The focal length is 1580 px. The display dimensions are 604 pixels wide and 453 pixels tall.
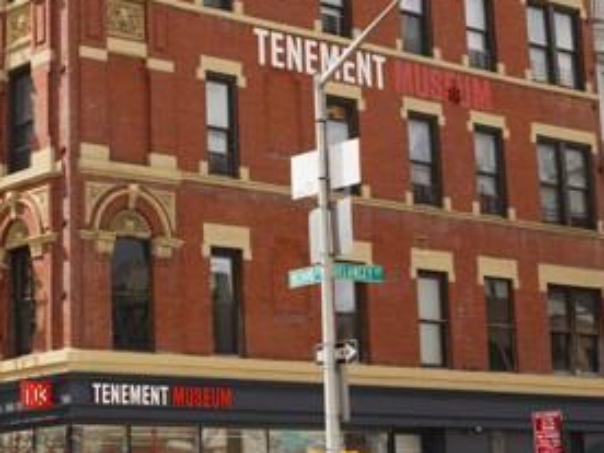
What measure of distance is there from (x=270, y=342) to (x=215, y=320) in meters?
1.37

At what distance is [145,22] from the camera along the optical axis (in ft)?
105

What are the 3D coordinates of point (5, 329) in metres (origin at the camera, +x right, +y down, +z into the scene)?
(-5.95, 2.07, 31.55)

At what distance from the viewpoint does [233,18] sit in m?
33.7

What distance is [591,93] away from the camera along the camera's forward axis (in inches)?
1645

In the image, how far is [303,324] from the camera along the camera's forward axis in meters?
33.8

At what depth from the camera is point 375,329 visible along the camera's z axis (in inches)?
1382

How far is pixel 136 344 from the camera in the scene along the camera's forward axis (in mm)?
31018

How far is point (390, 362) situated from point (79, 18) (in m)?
10.5

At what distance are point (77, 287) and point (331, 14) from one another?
9983mm

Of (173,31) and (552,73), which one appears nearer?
(173,31)

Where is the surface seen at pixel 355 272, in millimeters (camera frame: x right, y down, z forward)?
(755, 651, 22650)

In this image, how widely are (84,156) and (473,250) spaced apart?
1117 cm

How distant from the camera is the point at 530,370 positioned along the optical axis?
126 ft

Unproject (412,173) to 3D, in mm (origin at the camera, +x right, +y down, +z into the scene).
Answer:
(2553, -1224, 36974)

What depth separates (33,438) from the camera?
30718mm

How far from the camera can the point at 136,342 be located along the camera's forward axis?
102 ft

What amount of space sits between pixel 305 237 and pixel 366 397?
3687 mm

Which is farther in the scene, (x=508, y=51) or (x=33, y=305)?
(x=508, y=51)

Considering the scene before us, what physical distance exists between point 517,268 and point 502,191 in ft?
6.23
